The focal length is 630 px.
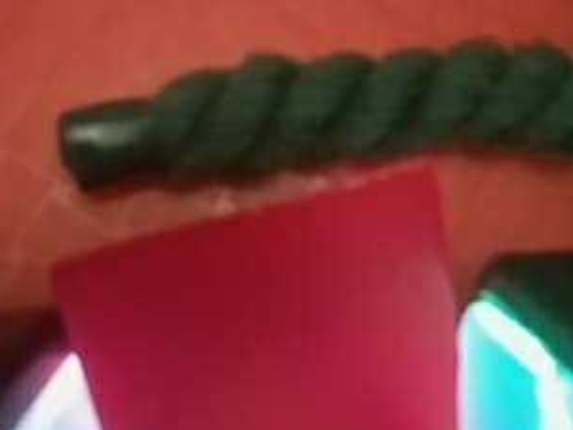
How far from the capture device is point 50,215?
0.071 meters

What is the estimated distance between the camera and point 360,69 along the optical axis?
6.7cm

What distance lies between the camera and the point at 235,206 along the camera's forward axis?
75mm

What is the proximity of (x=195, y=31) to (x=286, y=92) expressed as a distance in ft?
0.057

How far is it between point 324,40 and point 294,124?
0.059ft

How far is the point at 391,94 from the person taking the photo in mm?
67

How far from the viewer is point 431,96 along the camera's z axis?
0.224 ft

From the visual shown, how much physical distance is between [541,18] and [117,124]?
0.193ft

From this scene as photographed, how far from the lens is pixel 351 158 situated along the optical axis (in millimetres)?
77

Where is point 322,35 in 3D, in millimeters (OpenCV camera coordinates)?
(5, -23, 78)

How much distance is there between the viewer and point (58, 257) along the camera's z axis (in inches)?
2.81

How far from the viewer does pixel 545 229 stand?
0.268 ft

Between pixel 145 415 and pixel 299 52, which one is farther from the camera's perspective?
pixel 299 52

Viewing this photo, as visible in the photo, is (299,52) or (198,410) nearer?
(198,410)

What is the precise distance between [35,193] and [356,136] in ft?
0.121

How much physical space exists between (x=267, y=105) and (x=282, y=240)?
0.057 ft

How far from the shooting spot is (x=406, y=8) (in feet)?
0.261

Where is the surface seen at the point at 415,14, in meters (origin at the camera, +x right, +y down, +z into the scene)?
(0.017, -0.026, 0.080)

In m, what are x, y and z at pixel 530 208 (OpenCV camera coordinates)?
(0.031, -0.001, 0.081)

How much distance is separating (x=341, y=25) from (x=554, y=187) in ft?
0.115
